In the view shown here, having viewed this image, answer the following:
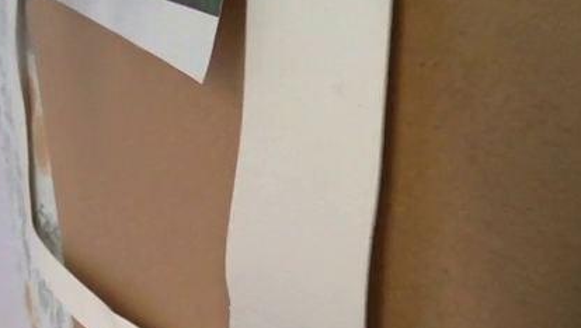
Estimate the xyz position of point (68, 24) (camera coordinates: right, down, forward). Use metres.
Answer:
(-0.112, -0.070, 0.301)

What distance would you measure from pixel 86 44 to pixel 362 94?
0.196 m

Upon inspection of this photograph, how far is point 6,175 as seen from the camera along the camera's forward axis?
1.720ft

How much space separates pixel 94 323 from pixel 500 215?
0.242 m

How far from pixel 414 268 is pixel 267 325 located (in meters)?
0.048

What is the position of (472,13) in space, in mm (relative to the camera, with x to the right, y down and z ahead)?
(28, -23, 100)

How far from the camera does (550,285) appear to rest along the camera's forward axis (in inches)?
3.53

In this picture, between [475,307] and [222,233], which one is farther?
[222,233]

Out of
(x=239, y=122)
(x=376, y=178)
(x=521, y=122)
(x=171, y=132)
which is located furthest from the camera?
(x=171, y=132)

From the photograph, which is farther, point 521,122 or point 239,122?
point 239,122

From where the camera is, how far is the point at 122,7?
0.728ft

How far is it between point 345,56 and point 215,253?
80mm

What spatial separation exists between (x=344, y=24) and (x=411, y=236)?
4.3cm

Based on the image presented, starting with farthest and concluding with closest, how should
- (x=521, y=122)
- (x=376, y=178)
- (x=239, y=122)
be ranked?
1. (x=239, y=122)
2. (x=376, y=178)
3. (x=521, y=122)

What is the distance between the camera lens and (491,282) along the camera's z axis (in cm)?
9.8

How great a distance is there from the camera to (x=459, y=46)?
0.102m

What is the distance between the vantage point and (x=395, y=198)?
11.5 centimetres

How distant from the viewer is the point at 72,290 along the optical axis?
326mm

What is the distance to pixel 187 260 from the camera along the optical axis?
0.194 m

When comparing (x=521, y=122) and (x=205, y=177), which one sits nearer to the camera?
(x=521, y=122)

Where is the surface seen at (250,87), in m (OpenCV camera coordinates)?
(-0.010, -0.018, 0.150)

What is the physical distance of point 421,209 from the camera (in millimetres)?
109

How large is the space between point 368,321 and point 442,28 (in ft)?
0.186
